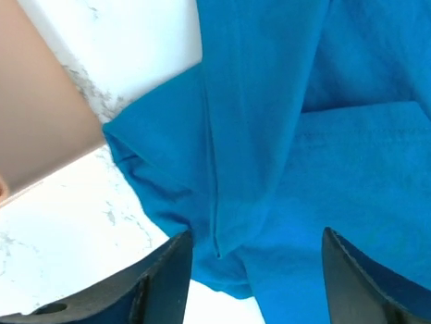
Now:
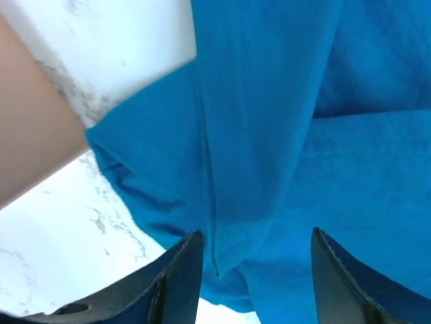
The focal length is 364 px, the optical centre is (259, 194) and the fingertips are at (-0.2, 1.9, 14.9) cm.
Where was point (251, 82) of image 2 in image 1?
[250, 80]
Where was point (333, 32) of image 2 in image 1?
[319, 36]
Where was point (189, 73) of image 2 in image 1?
[195, 74]
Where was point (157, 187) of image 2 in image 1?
[166, 174]
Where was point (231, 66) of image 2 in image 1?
[232, 66]
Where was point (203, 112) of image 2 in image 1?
[208, 107]
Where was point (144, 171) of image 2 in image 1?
[155, 160]
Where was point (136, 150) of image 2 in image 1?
[147, 142]
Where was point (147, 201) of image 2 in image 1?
[156, 190]
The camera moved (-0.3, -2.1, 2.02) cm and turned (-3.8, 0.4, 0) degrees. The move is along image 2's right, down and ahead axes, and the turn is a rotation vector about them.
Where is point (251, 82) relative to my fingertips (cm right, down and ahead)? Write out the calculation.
Match in image 1: (250, 80)
Lens distortion: small
Corrected for the turn = (250, 80) rotated by (3.8, -0.4, 0) degrees = (247, 53)
Parallax in y = 53 - 82 = -29 px
Pixels from centre = 53 - 194 = -141 px
Depth = (focal length * move down - pixels from centre * move ahead) / parallax = (364 * (-2.1) - (-141) * 2.02) / (-29) = (-764.4 - (-284.82)) / (-29) = -479.58 / (-29) = 16.5 cm
Right of the camera = (x - centre x) * depth / focal length = (251 - 259) * 16.5 / 364 = -0.4 cm
Down from the camera = (y - centre y) * depth / focal length = (82 - 194) * 16.5 / 364 = -5.1 cm
From the fingertips = (right, down, depth) - fingertips = (-0.4, -5.1, 16.5) - (-0.2, 1.9, 14.9) = (-0.2, -7.0, 1.6) cm
If I closed now, would that point be between the fingertips? no
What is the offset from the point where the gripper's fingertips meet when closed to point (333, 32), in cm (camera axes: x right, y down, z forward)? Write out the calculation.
Match in image 1: (319, 36)
Lens distortion: small
Corrected for the turn = (319, 36) rotated by (3.8, -0.4, 0) degrees = (318, 7)
Parallax in y = 7 - 32 = -25 px
Pixels from centre = 7 - 194 = -187 px
Depth = (focal length * move down - pixels from centre * move ahead) / parallax = (364 * (-2.1) - (-187) * 2.02) / (-25) = (-764.4 - (-377.74)) / (-25) = -386.66 / (-25) = 15.5 cm
Right of the camera = (x - centre x) * depth / focal length = (333 - 259) * 15.5 / 364 = 3.2 cm
Down from the camera = (y - centre y) * depth / focal length = (32 - 194) * 15.5 / 364 = -6.9 cm
From the fingertips = (right, down, depth) - fingertips = (3.2, -6.9, 15.5) - (-0.2, 1.9, 14.9) = (3.4, -8.8, 0.6) cm
If I closed now, would that point be between the fingertips? no
